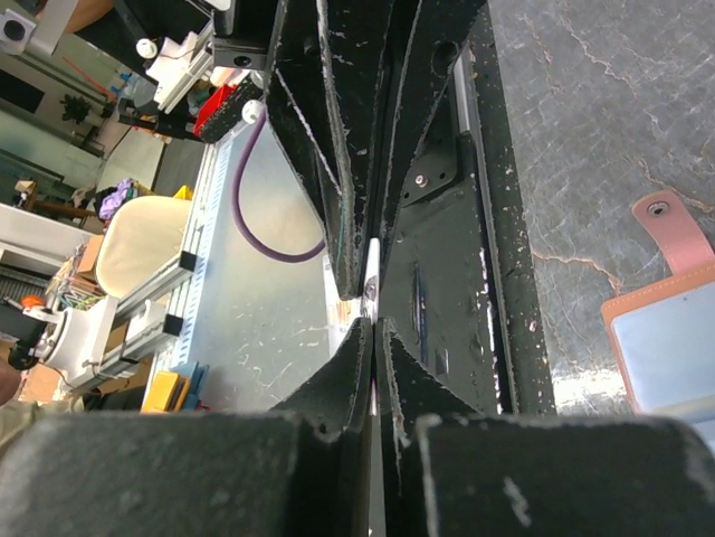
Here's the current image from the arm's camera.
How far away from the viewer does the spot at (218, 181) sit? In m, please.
0.841 metres
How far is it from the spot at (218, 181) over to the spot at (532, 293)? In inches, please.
25.7 inches
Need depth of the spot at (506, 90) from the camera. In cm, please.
40.3 centimetres
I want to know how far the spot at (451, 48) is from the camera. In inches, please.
5.1 inches
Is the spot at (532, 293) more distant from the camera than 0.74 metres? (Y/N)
N
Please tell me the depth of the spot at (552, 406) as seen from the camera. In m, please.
0.281 metres
